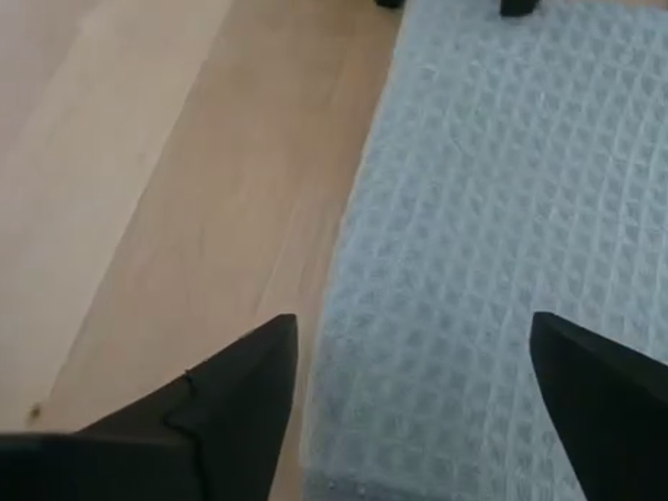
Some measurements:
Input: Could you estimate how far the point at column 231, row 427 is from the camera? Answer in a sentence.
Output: I'd say 70 mm.
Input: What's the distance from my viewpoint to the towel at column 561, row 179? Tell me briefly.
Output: About 138 mm from the camera.
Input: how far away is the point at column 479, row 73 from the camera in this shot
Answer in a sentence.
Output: Its depth is about 146 mm.
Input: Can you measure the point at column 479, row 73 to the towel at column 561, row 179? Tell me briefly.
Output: Straight line: 42 mm.
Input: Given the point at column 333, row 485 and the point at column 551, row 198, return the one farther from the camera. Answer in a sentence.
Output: The point at column 551, row 198 sits farther back.
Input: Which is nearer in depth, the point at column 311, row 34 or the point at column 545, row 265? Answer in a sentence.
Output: The nearer one is the point at column 545, row 265.
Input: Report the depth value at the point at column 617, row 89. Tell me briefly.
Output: Around 144 mm.
